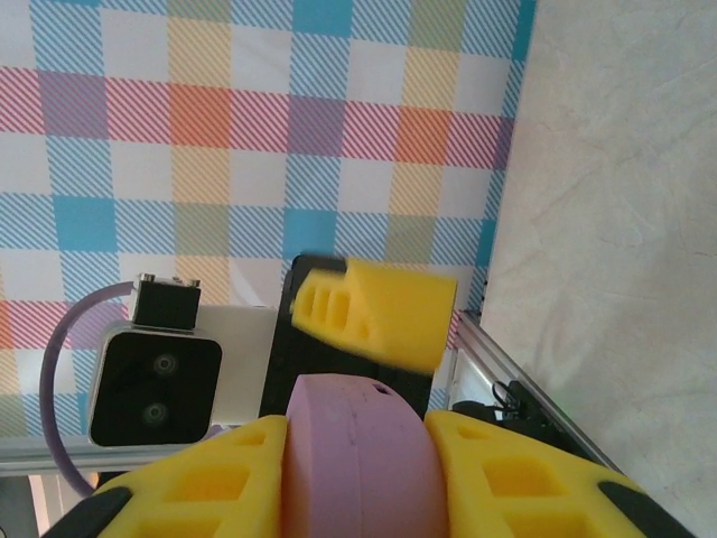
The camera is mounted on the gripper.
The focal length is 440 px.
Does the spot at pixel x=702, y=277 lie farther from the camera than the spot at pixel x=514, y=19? Nope
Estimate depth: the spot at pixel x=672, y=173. 0.391 m
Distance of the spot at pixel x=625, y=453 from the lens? 0.433 m
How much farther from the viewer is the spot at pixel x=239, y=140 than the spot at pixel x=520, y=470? 0.604 m
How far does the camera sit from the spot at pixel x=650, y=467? 0.405 m
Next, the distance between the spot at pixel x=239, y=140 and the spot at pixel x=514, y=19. 0.472 m
